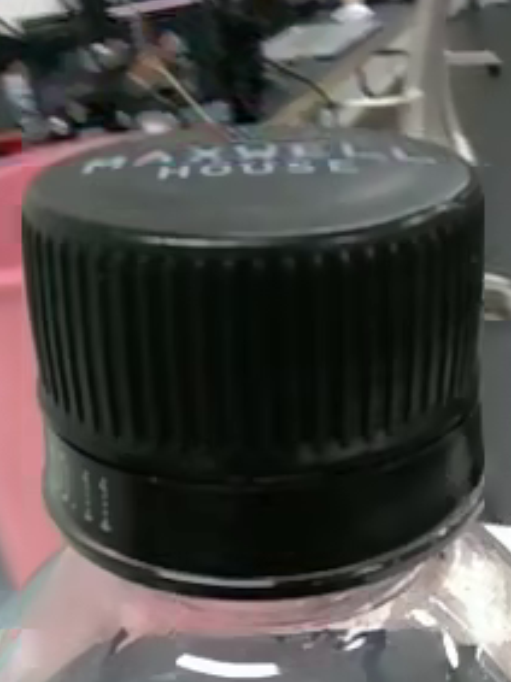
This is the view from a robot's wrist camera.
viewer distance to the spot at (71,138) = 97.9 cm
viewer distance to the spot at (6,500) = 38.8 cm
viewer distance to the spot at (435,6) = 214.4 cm
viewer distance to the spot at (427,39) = 218.9 cm
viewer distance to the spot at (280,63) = 226.2 cm
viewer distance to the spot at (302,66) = 221.6 cm
